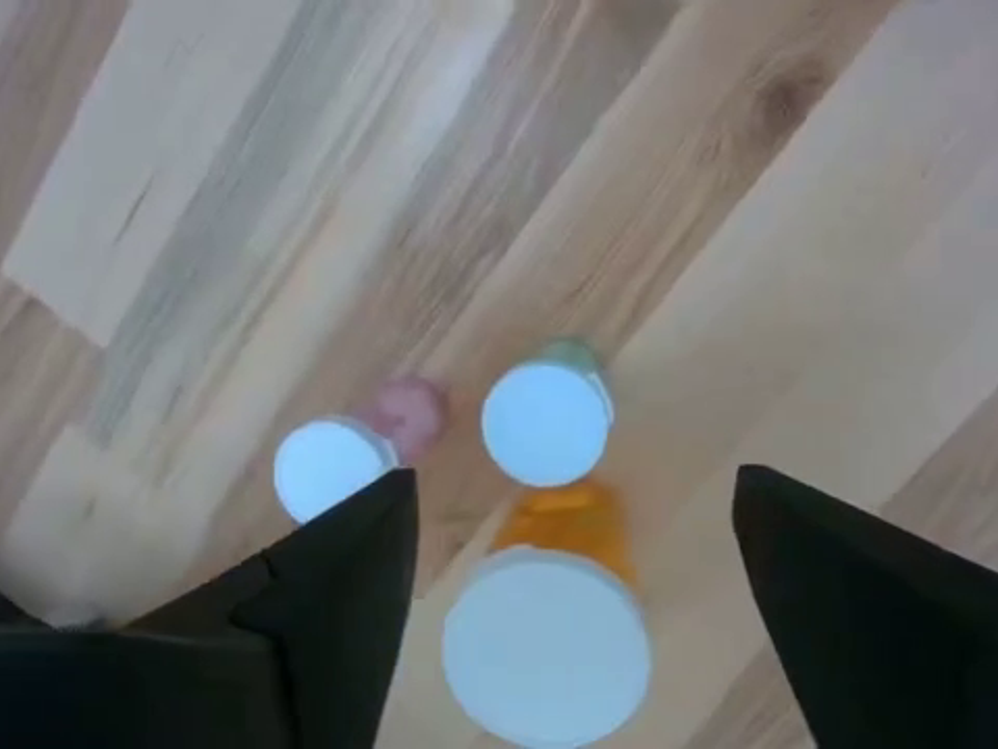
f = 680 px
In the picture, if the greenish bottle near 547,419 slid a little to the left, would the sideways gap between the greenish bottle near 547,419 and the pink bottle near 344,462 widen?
No
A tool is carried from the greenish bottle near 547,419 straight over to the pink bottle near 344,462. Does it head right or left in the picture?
Left
